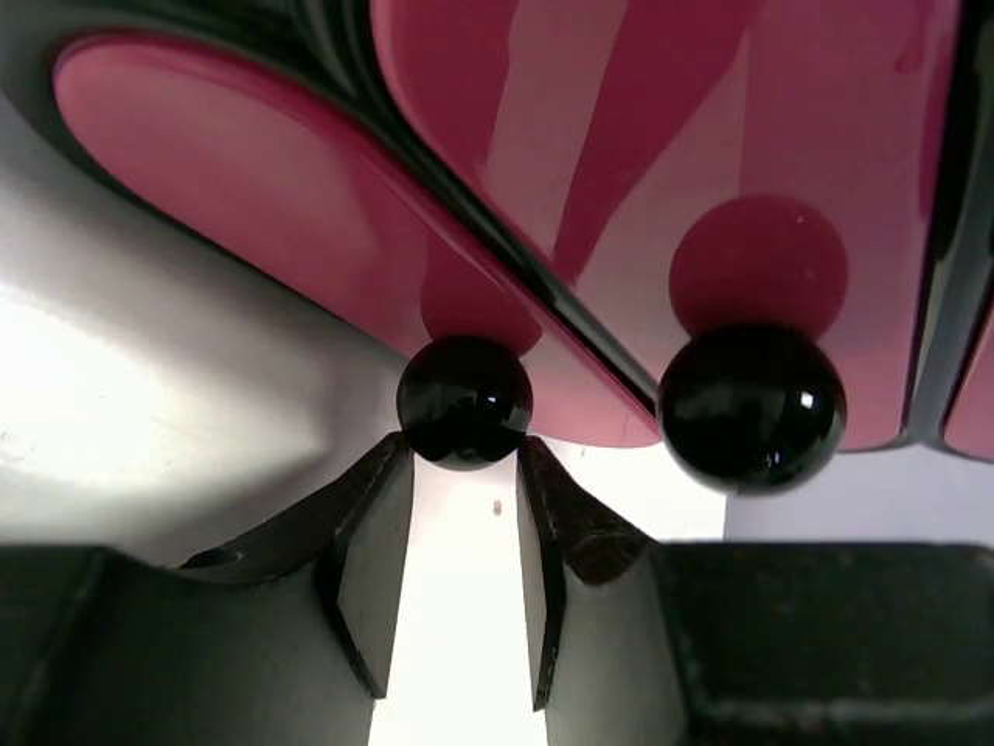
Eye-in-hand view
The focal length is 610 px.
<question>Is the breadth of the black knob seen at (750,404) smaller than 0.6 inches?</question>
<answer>No.</answer>
